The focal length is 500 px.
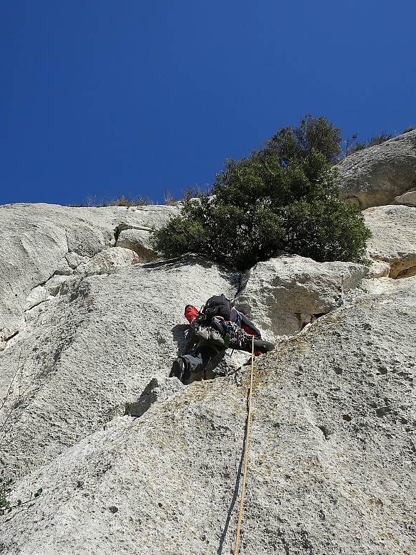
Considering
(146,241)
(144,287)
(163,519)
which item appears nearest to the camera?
(163,519)

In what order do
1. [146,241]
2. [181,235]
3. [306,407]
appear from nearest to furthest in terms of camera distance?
[306,407] < [181,235] < [146,241]

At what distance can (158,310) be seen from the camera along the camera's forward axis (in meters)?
9.46

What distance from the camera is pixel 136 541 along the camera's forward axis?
4316mm

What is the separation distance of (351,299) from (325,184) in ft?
21.0

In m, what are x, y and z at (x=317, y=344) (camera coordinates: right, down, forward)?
(1.46, 0.90, 6.69)

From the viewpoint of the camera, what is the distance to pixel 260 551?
4246mm

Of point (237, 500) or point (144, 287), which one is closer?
point (237, 500)

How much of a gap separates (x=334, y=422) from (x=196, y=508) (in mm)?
1790

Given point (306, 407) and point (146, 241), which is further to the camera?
point (146, 241)

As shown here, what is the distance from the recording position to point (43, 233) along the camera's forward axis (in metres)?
13.0

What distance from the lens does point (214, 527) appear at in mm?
4471

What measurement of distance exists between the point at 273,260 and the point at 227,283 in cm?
116

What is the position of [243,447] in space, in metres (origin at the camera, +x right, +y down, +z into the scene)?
(0.37, 1.77, 5.19)

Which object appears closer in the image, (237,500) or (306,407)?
(237,500)

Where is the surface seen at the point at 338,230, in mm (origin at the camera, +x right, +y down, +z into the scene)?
(3130, -1118, 12147)

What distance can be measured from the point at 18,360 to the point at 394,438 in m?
6.67

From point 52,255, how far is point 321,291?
6863 mm

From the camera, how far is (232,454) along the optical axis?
5.14m

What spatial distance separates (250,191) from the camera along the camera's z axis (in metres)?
13.4

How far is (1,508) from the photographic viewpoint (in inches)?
195

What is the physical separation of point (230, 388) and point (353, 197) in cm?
1327

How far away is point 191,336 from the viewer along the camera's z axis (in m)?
8.63
